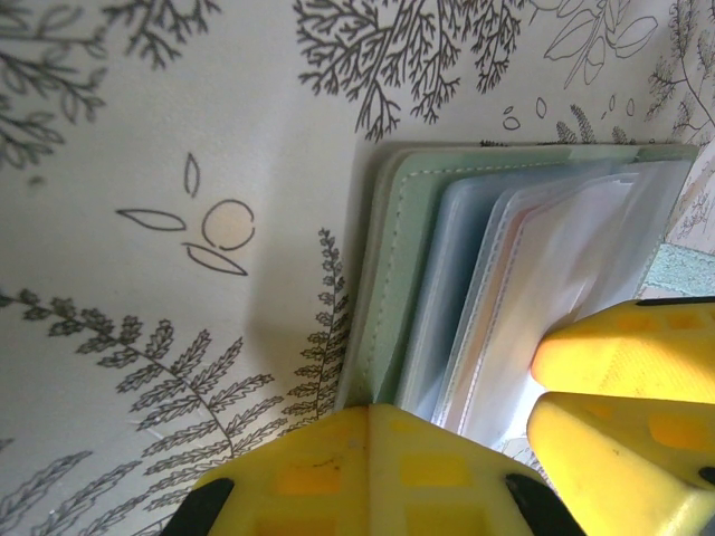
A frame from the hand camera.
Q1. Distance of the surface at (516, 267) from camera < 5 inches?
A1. Yep

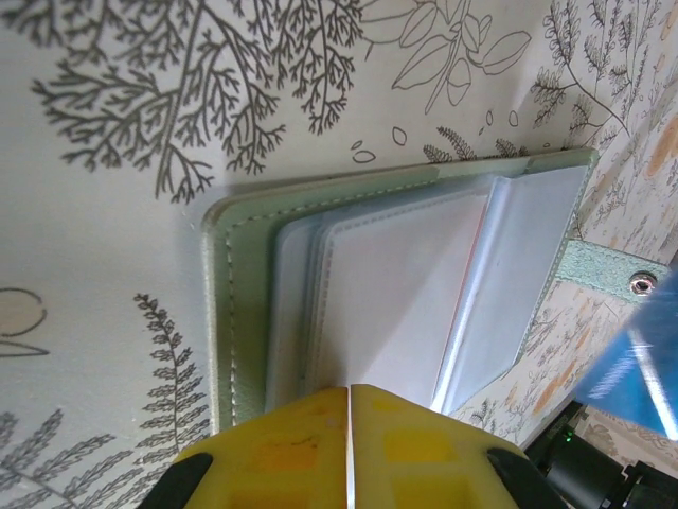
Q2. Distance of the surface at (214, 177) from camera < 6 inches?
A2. Yep

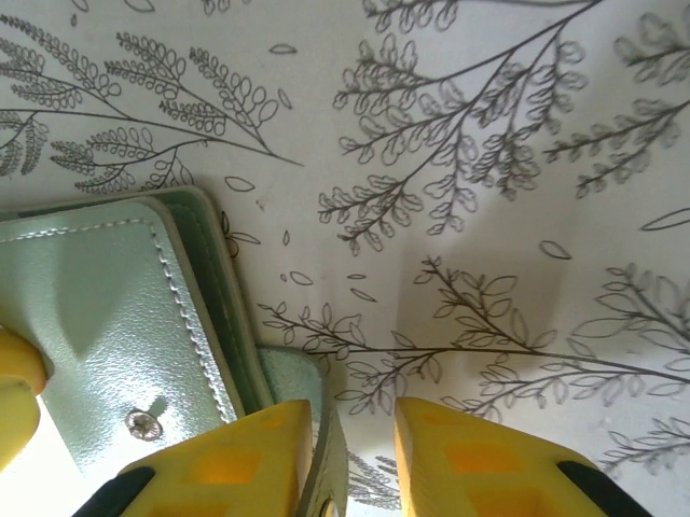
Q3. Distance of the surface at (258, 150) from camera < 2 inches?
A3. Nope

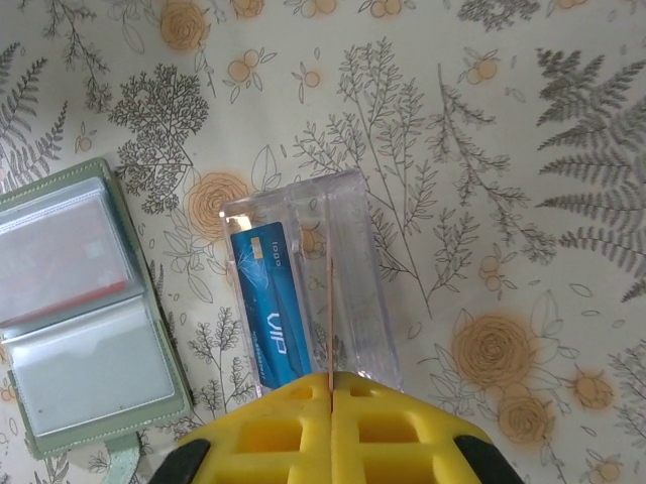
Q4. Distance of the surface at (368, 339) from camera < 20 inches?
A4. Yep

